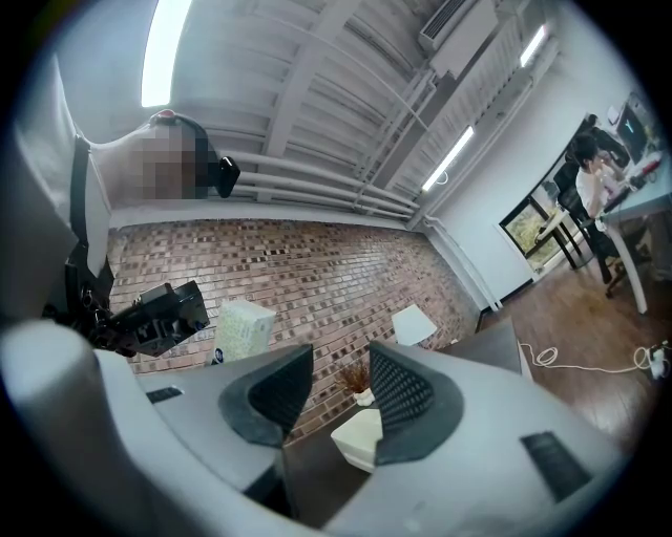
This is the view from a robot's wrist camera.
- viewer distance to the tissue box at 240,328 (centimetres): 24.1
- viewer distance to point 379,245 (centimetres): 216.1
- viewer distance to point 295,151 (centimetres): 152.8
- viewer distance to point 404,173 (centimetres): 251.5
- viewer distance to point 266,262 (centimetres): 116.5
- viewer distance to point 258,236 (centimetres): 128.1
